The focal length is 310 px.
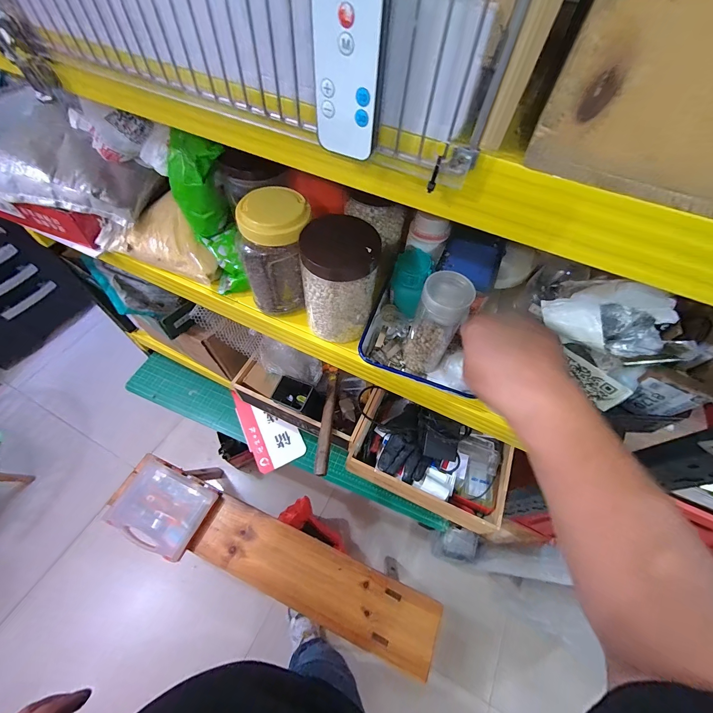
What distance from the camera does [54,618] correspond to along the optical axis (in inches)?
49.31

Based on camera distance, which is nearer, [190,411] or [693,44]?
[693,44]

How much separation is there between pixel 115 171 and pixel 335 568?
3.530 ft

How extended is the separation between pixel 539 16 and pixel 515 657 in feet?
5.27

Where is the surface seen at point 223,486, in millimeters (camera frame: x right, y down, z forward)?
(-616, 603, 1440)

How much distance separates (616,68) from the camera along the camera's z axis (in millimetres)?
139

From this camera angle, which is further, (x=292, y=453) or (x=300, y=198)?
(x=292, y=453)

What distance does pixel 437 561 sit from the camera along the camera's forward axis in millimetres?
1295

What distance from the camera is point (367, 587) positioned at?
90.1cm

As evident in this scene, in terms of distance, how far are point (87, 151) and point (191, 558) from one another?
1490 mm

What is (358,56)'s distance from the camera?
0.16m

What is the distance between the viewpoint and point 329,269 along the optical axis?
1.209 feet

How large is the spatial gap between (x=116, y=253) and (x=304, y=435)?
2.095ft

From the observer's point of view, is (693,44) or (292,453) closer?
(693,44)

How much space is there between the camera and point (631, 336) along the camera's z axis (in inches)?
13.43

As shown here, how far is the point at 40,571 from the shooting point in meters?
1.29

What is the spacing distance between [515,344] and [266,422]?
2.752 feet

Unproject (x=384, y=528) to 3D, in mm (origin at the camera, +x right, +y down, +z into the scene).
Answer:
(122, 752, 1359)

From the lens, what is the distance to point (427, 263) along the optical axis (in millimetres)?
424

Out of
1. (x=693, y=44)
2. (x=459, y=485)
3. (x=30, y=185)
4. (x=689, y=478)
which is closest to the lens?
(x=693, y=44)

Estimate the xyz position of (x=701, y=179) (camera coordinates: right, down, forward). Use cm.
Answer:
(17.2, -8.8, 15.5)

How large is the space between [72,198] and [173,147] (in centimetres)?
20.0

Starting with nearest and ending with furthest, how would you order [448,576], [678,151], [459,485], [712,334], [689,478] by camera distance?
[678,151]
[689,478]
[712,334]
[459,485]
[448,576]
